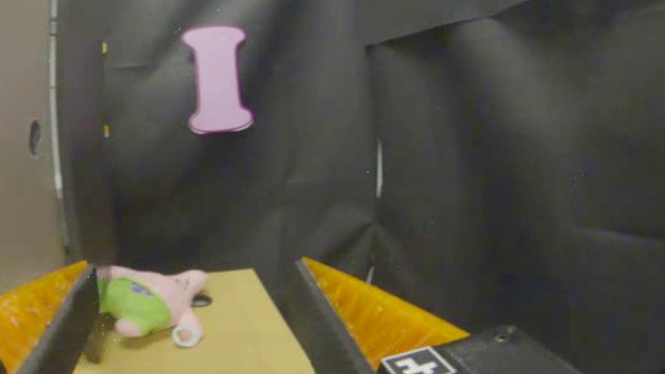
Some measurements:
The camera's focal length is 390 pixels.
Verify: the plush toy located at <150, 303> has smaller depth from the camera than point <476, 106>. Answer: Yes.
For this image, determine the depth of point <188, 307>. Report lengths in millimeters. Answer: 666 millimeters.
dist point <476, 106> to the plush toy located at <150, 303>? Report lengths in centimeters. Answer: 72.3 centimeters.
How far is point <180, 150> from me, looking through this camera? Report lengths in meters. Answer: 0.900 meters.
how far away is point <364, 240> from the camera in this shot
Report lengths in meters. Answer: 1.123 meters.
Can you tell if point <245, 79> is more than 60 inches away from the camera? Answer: No.
